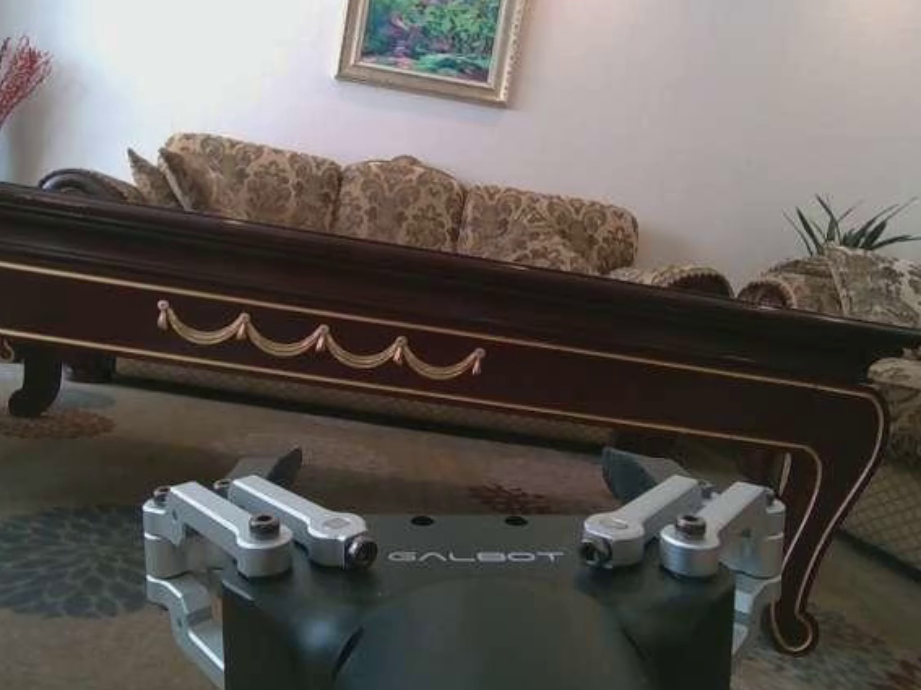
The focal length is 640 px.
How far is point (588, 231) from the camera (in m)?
2.646
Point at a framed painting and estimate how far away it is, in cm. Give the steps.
Position in the image: (432, 26)
Edges: (348, 6), (517, 35)
Size in the image = √((517 - 348)² + (35 - 6)²) = 171 px
Real size ≈ 77.7 cm
Distance = focal length · real size / size in the image = 640 · 77.7 / 171 = 290.8 cm
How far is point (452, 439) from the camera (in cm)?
202.8
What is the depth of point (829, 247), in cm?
183.0
